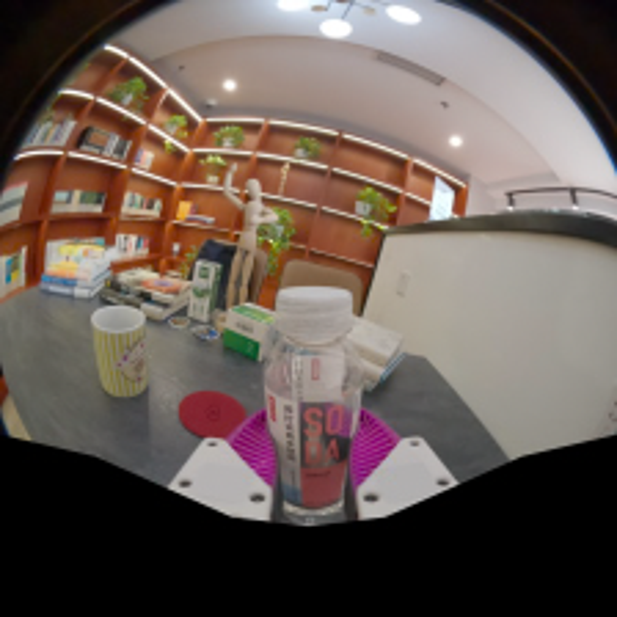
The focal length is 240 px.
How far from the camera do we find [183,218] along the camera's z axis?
2198mm

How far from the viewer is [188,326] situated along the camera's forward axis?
0.46m

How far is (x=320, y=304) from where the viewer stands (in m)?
0.09

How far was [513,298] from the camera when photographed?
345mm

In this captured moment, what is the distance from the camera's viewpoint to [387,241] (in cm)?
126.9

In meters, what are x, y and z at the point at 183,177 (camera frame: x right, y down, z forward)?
(-1.381, -1.410, 2.066)

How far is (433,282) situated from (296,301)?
73.2 cm

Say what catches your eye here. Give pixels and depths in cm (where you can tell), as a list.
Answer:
- clear plastic water bottle (315,387)
- round red coaster (213,414): 25.4 cm
- grey table (70,387)
- white partition (502,309): 37.6 cm
- pale patterned cup (119,348): 19.8 cm

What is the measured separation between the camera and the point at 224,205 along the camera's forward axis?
2.31 m

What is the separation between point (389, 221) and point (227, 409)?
240.9 cm

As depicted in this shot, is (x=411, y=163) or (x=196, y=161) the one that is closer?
(x=411, y=163)

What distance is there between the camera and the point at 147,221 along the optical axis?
201.0 cm

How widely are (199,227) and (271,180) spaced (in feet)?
3.06

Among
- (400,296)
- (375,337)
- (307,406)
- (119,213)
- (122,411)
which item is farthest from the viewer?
(119,213)

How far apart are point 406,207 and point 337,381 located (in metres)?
2.63

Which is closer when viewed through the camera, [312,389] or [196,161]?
[312,389]

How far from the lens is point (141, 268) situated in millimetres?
2179

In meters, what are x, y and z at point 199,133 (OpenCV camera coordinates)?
(-1.247, -1.962, 1.951)
